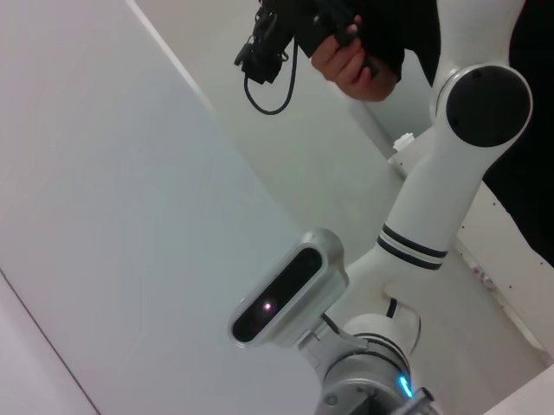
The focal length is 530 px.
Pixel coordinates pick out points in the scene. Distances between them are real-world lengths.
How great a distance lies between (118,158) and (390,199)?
132.7 cm

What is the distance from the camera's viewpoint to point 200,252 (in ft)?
2.403

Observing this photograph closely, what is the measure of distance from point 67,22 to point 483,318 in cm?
174.6

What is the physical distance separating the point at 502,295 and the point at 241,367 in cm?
144.5

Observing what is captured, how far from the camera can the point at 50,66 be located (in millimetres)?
747

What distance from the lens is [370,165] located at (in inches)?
75.23

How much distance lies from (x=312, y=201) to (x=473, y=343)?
0.785 m

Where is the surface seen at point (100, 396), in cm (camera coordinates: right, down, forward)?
(-23.8, 26.1, 74.2)

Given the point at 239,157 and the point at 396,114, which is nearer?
the point at 239,157

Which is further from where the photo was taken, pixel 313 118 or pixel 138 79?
pixel 313 118

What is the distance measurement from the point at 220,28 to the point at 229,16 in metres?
0.056

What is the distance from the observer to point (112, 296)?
2.428 feet

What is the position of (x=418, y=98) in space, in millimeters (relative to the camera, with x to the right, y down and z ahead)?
(933, -712, 3367)

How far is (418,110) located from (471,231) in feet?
5.582

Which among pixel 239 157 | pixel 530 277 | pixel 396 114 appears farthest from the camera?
pixel 396 114

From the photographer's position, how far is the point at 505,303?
6.359 feet

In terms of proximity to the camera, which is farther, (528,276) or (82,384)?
(528,276)

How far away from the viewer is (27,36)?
75.1 centimetres

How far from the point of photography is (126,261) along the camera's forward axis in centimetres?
73.8

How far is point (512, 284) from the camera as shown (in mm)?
1854

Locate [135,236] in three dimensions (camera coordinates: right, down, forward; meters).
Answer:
(-0.190, 0.037, 0.737)

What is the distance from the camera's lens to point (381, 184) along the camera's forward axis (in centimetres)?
190.5

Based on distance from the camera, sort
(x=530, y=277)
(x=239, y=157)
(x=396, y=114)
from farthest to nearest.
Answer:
(x=396, y=114)
(x=530, y=277)
(x=239, y=157)
